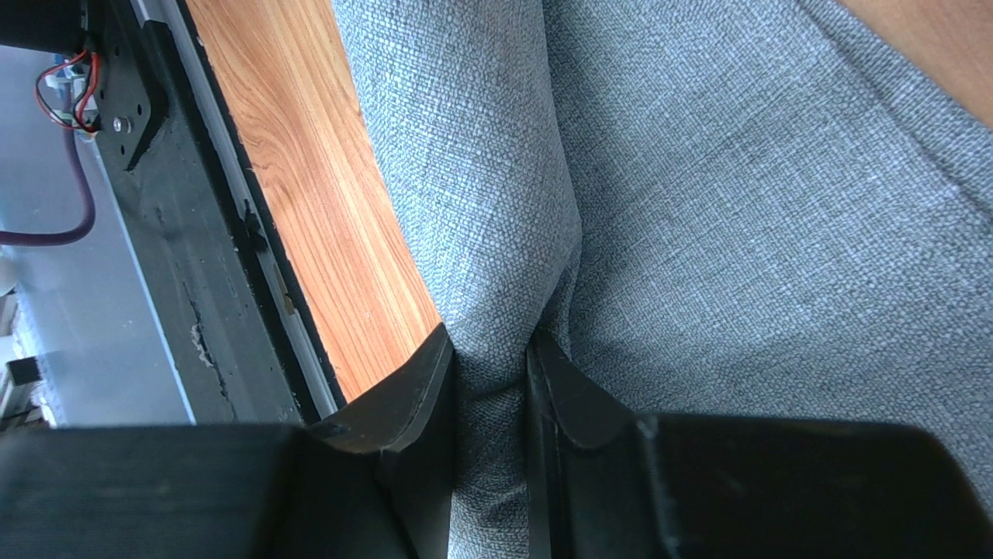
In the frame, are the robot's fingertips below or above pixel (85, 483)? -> above
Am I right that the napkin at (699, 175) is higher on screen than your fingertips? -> yes
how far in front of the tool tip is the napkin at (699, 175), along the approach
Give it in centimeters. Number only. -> 1.3
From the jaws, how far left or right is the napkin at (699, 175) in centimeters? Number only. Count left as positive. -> -5.1
